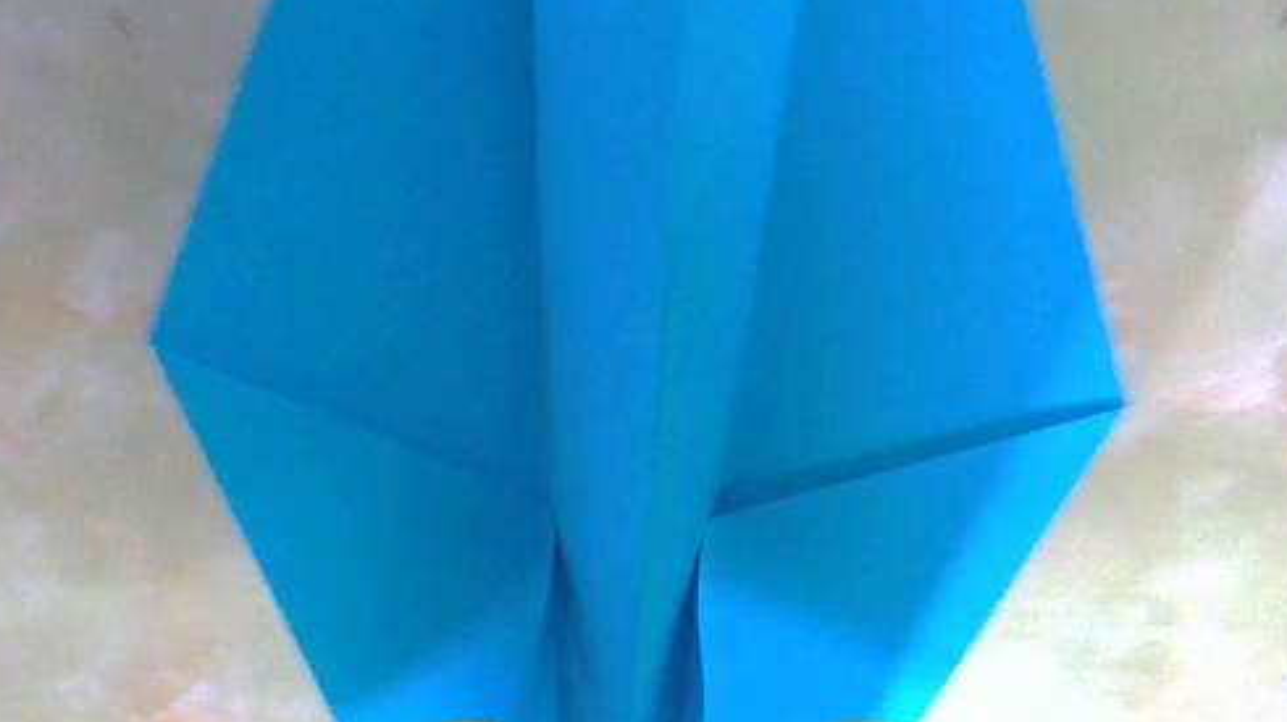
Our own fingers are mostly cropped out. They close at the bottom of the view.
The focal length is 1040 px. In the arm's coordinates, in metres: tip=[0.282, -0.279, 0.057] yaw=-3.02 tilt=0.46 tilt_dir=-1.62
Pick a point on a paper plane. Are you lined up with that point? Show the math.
Paper plane: at (629, 234)
Going straight down, the gripper lands at: (647, 640)
Gap right in the picture ≈ -0.002 m
Gap up in the picture ≈ 0.046 m
Picture right, in the arm's axes = (cos(yaw), sin(yaw)) = (cos(-3.02), sin(-3.02)) = (-0.993, -0.121)
Picture up, in the arm's axes = (-sin(yaw), cos(yaw)) = (0.121, -0.993)
Move = gap right × picture right + gap up × picture up = -0.002 × (-0.993, -0.121) + 0.046 × (0.121, -0.993) = (0.008, -0.045) m
Goal = tip + move = (0.282, -0.279) + (0.008, -0.045) = (0.290, -0.324) m
Length of the move = √(0.008² + (-0.045)²) = 0.046 m
Lined up (within 0.02 m)? 0.046 ≥ 0.02, so no
